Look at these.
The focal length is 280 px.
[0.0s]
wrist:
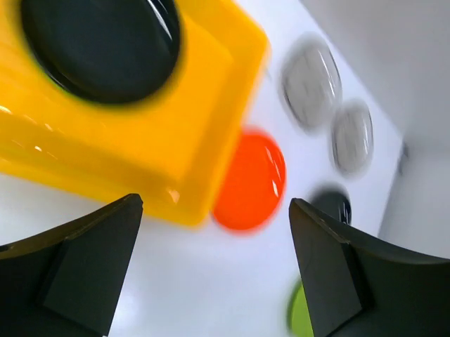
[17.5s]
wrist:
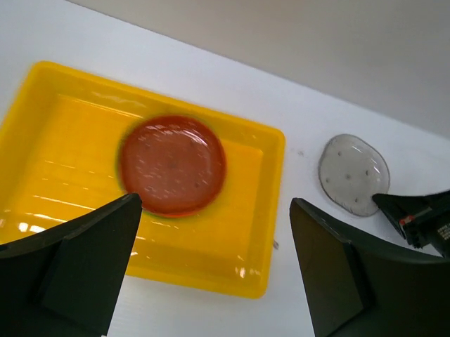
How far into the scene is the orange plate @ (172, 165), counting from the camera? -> 388 millimeters
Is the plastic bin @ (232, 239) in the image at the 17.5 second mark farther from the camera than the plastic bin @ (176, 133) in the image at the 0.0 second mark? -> yes
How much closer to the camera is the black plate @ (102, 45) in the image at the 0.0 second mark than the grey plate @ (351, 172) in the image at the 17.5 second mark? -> 262 millimeters
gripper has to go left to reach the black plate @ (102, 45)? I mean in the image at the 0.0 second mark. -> yes
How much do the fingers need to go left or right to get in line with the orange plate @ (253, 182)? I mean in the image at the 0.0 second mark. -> 47 millimeters to the right
